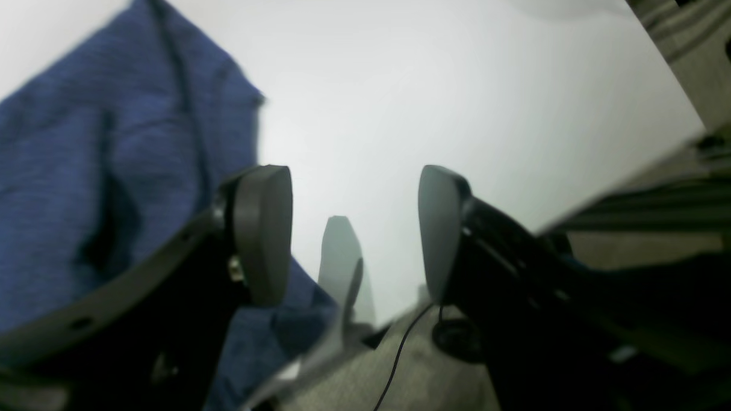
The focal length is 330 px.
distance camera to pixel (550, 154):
188 mm
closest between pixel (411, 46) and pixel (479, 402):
pixel (411, 46)
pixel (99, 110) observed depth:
160 mm
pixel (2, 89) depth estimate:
183 mm
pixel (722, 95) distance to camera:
1017 mm
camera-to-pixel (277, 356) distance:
164 mm
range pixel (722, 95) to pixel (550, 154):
1368 mm
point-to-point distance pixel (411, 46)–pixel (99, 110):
165 mm
